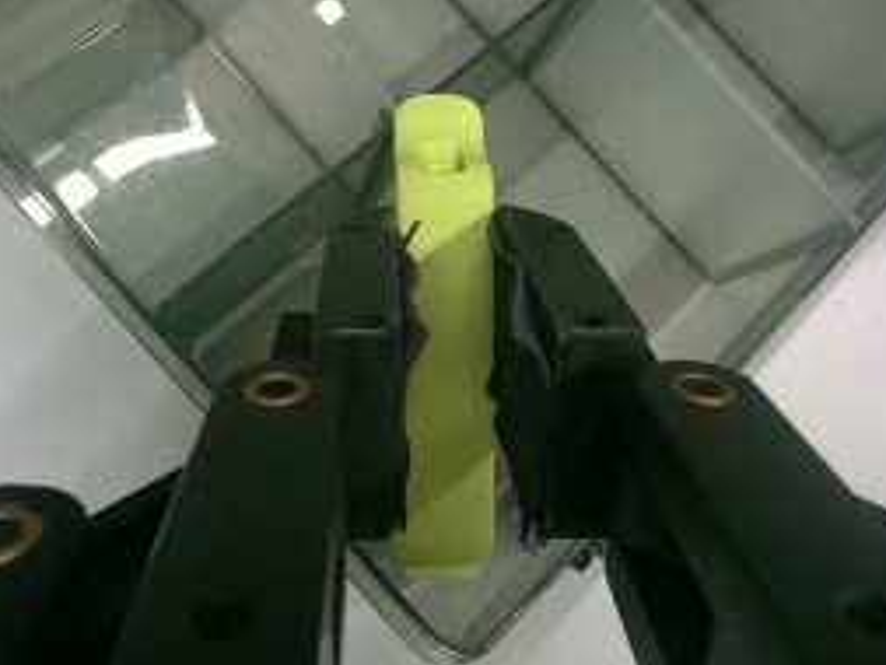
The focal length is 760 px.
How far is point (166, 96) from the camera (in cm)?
15.3
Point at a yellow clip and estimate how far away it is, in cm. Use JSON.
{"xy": [446, 180], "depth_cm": 9.3}
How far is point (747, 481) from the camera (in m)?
0.055
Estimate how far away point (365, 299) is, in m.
0.074
